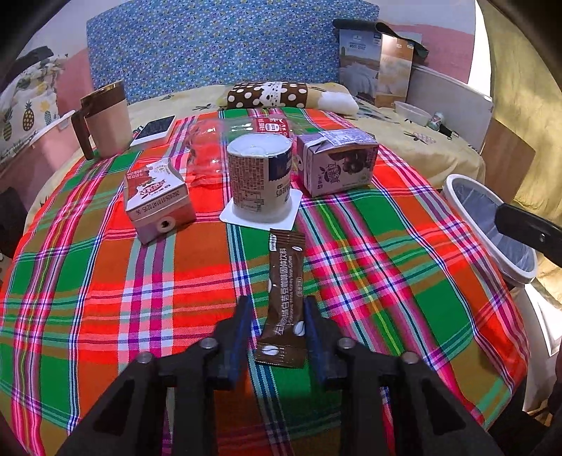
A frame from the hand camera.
the spot at pixel (153, 175) distance from lens:
16 cm.
the spot at pixel (380, 250) distance from lens:
16 cm.
the spot at pixel (188, 252) distance from lens:
15 cm.
the spot at pixel (320, 70) distance from lens:
108 cm.
the spot at pixel (391, 242) distance from lens:
16 cm.
the spot at pixel (292, 197) distance from lens:
19 cm.
